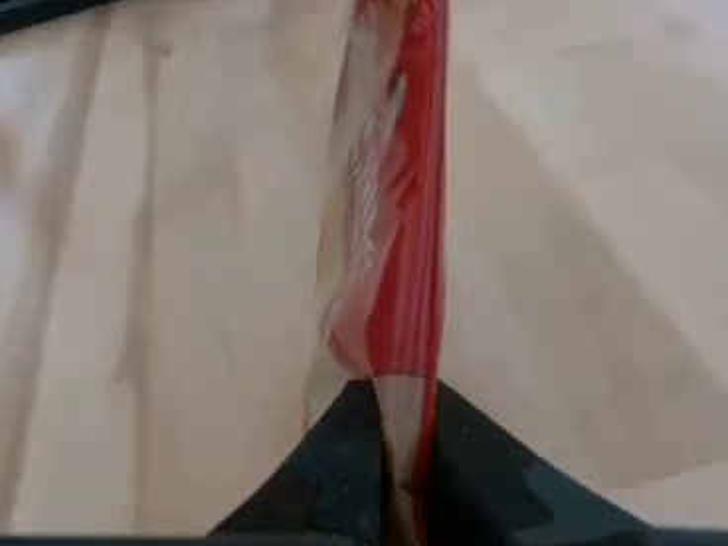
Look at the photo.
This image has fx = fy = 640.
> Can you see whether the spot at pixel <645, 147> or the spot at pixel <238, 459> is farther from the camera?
The spot at pixel <645, 147>
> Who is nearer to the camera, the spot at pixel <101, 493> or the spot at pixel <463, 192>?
The spot at pixel <101, 493>
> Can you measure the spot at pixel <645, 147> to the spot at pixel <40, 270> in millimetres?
281 mm
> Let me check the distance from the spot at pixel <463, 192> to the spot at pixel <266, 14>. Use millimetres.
269 mm
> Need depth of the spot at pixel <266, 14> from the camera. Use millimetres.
473 mm
